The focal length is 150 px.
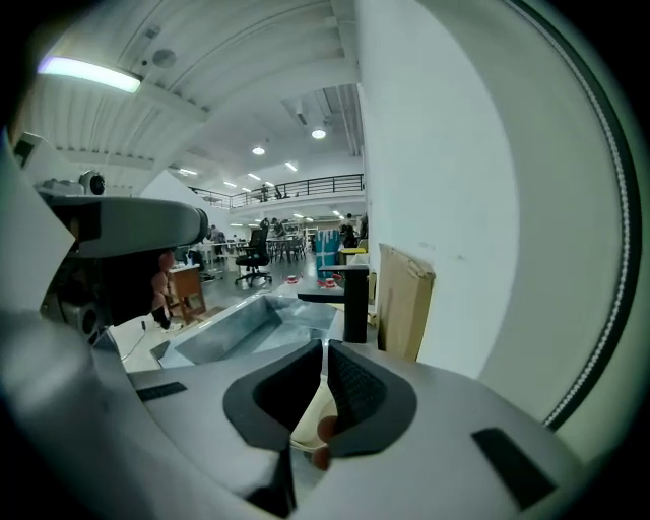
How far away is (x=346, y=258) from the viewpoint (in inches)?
94.76

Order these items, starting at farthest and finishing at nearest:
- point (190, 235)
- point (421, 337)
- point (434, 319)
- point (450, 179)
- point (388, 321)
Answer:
point (388, 321) → point (421, 337) → point (434, 319) → point (450, 179) → point (190, 235)

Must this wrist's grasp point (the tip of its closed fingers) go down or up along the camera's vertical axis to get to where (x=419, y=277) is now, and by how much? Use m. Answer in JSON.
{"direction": "up", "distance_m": 0.035}

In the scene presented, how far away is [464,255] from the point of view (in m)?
0.085

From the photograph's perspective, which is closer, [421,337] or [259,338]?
[421,337]

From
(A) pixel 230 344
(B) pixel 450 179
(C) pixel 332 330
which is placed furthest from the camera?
(A) pixel 230 344

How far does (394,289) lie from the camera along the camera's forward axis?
0.298 meters

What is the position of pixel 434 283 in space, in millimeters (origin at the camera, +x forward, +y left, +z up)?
(137, -111, -23)

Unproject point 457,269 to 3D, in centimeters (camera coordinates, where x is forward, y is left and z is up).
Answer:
(9.4, -10.0, -0.6)

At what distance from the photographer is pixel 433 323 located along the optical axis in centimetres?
12.9

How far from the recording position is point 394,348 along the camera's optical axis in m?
0.231

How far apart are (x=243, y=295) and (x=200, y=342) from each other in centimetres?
217.5

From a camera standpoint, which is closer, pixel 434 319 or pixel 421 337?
pixel 434 319

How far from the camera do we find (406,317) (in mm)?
185

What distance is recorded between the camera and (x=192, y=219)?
0.073 m

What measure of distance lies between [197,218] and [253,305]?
587 mm

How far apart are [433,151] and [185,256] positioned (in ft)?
8.879

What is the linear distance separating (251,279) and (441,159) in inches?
116.05

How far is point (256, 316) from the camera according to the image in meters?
0.590

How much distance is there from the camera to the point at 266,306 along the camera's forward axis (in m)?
0.649

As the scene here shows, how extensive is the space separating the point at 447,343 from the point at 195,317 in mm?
2576

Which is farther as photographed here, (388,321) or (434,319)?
(388,321)

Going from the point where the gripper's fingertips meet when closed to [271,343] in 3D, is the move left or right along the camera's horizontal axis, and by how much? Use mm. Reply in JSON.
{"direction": "left", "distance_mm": 188}

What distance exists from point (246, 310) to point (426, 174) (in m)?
0.650

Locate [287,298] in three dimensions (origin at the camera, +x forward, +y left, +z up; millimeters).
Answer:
(612, 155, -153)

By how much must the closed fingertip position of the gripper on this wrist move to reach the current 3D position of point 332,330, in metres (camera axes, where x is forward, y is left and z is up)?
(0.273, -0.026, -0.129)

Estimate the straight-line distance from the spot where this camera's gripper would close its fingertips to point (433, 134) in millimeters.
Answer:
215
